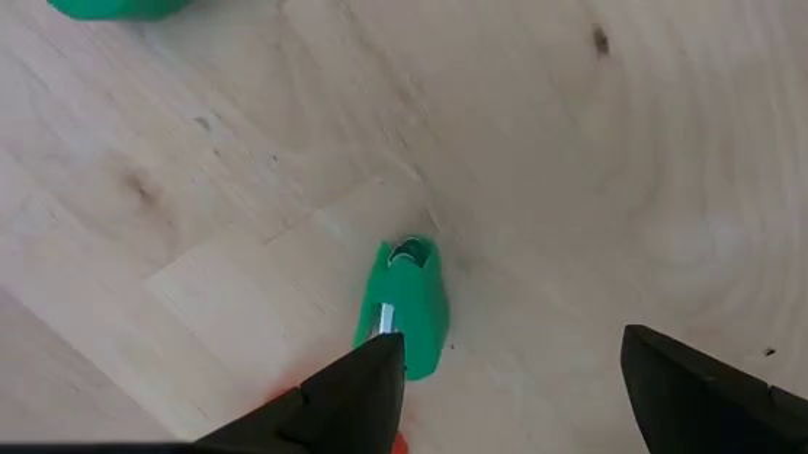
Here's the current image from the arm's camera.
How much should the hand move in the plane at right angles to the fingers to point right at the small green staple remover at pixel (x=403, y=307)?
A: 3cm right and 0cm up B: 3cm left and 0cm up
-> B
Find the distance between the small green staple remover at pixel (x=403, y=307) and the camera.
A: 8cm B: 12cm
-> B
